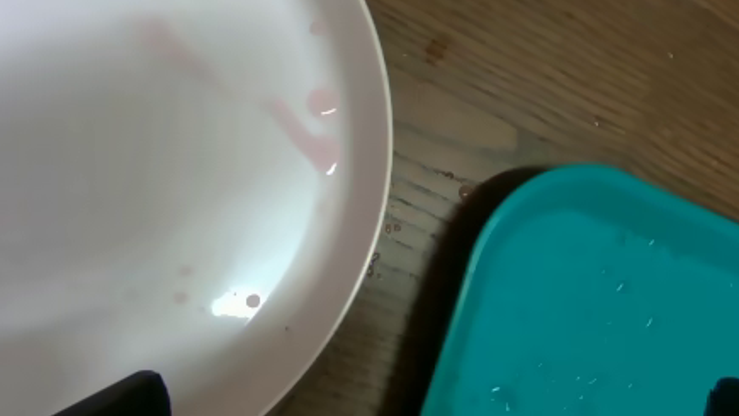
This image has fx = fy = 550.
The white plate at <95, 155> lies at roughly 164mm from the camera.
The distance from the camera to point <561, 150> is 205mm.
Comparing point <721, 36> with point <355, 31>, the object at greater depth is point <721, 36>.
